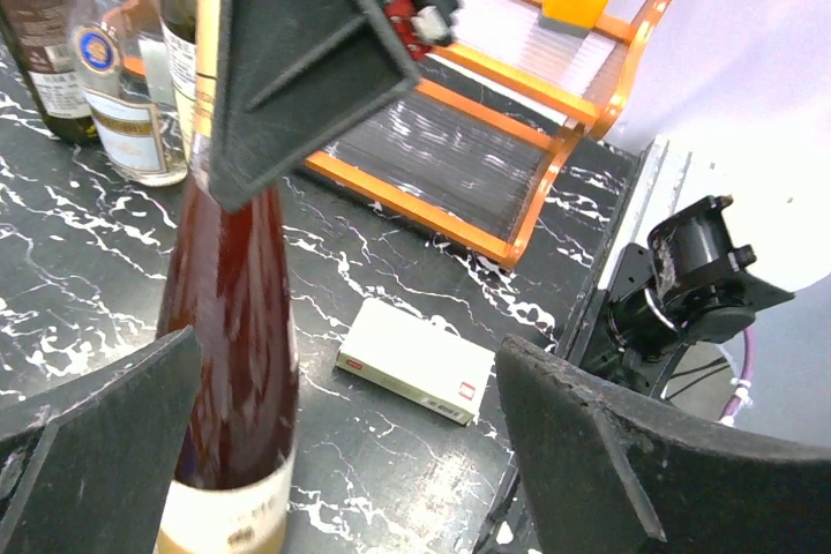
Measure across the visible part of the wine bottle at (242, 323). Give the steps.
Real span: about 5.9 cm
Edges: (158, 323), (292, 324)
Span in pixels = sqrt((292 - 158)^2 + (324 - 323)^2) = 134 px
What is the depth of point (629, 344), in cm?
44.2
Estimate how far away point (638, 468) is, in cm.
7.6
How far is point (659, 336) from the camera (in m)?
0.413
